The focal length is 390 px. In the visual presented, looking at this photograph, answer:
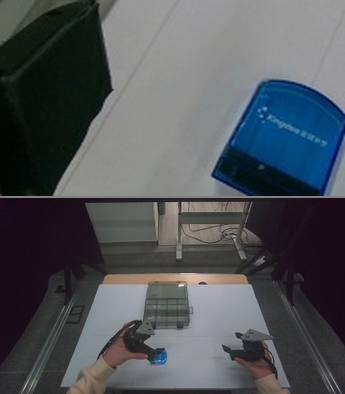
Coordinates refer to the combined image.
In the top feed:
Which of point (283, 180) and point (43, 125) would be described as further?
point (283, 180)

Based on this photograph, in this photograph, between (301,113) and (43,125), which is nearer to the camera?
(43,125)

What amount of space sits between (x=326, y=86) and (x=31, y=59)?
166mm

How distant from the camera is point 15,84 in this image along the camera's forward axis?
71 millimetres

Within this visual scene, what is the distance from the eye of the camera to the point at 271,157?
7.05 inches

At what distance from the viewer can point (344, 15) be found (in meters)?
0.21

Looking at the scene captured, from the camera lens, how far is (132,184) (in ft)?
0.69

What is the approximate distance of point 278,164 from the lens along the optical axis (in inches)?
7.00

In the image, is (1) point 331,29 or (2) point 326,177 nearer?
(2) point 326,177

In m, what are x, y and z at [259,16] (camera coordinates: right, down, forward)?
(0.050, -0.047, 0.218)

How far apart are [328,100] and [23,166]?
14.5cm

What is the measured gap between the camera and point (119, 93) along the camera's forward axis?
223 mm

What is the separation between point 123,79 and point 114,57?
0.01 metres

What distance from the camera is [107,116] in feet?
0.73

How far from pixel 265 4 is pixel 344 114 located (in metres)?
0.08

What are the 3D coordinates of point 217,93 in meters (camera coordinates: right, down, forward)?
(0.025, -0.003, 0.211)

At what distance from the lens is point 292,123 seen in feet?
0.59
